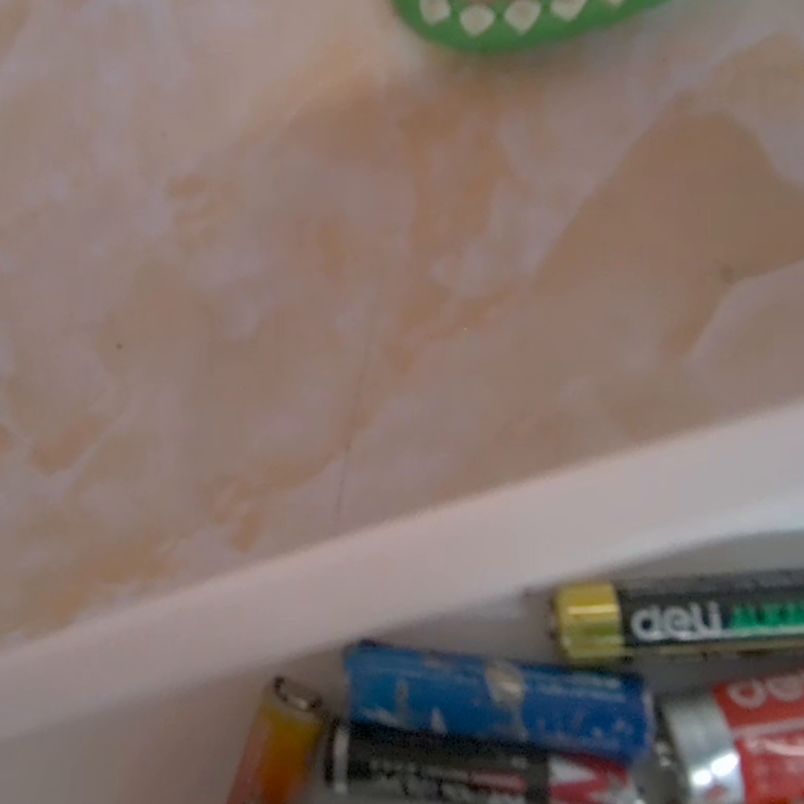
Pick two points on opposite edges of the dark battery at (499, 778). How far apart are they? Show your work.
Actual size ~ 4.3 cm
Edges: (323, 752), (635, 799)
Size in the image = sqrt((635 - 323)**2 + (799 - 752)**2) = 316 px
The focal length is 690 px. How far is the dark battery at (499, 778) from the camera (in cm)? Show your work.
Depth = focal length * actual size / size in the image = 690 * 4.3 / 316 = 9.4 cm
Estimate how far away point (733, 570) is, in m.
0.101
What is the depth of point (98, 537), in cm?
11.9
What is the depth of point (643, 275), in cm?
10.4
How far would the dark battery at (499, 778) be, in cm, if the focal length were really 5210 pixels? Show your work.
Depth = focal length * actual size / size in the image = 5210 * 4.3 / 316 = 70.9 cm
